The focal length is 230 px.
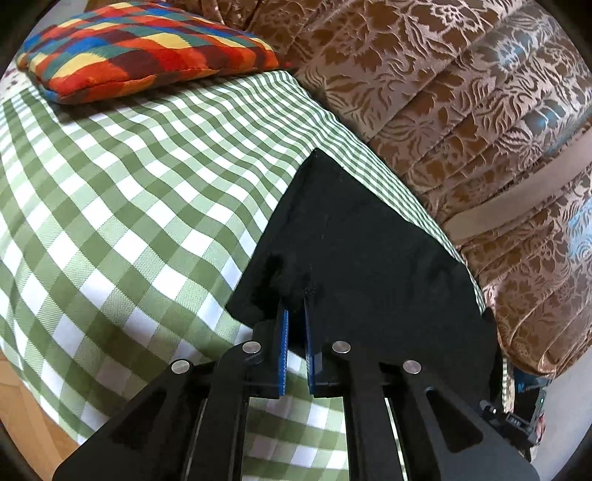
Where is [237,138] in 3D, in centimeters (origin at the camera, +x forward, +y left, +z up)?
(21.6, 6.2, 11.5)

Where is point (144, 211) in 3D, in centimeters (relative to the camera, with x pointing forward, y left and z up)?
(11.1, 8.9, 2.1)

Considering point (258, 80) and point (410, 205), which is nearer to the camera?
point (258, 80)

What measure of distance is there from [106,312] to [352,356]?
0.11 metres

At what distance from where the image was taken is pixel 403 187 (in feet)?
1.48

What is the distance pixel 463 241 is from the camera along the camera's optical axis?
20.90 inches

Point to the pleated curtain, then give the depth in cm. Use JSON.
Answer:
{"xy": [461, 99], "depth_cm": 28.7}

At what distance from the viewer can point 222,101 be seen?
0.737 feet

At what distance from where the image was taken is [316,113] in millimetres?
365

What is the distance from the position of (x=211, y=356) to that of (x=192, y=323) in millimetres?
20

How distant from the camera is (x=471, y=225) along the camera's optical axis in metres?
0.48

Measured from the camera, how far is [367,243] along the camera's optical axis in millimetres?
221

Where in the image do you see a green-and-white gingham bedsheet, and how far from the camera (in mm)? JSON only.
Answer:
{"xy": [121, 191], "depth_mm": 104}

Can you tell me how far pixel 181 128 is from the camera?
16.6 centimetres

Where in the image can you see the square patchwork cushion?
(145, 44)

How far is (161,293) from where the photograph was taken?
0.10 meters

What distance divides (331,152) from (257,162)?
16.3cm

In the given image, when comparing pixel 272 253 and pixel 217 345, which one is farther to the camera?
pixel 272 253

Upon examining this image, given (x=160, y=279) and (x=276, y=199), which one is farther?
(x=276, y=199)

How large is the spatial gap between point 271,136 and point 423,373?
0.27 m
